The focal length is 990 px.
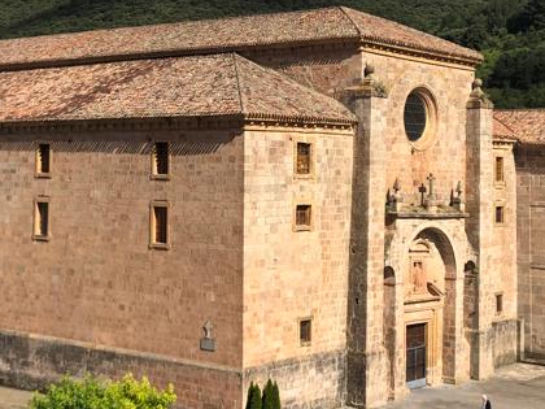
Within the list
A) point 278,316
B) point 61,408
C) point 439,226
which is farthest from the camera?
point 439,226

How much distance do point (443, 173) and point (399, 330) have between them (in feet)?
23.8

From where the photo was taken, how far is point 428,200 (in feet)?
121

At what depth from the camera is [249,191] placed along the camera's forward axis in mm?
30712

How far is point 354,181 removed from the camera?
3438cm

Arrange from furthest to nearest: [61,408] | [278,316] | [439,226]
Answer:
[439,226] > [278,316] > [61,408]

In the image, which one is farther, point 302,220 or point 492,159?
point 492,159

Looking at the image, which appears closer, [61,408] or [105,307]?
[61,408]

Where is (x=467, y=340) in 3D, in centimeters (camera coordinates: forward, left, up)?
(3937, -769, -530)

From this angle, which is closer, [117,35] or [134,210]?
[134,210]

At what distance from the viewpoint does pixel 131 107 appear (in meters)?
33.9

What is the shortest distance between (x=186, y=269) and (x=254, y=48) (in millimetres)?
9826

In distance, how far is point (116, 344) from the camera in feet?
111

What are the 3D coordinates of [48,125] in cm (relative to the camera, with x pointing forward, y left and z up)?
(3590, 810, 289)

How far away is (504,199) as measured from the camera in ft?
139

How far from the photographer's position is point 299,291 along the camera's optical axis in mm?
32442

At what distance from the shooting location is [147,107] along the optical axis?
3338 centimetres

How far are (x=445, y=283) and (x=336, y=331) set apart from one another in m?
6.64

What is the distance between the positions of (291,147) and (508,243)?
1459 centimetres

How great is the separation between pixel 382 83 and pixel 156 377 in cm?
1278

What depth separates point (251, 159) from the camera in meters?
30.7

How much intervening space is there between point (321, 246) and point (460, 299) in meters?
7.97

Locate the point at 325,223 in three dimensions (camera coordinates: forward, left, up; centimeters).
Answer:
(3357, -178, -63)
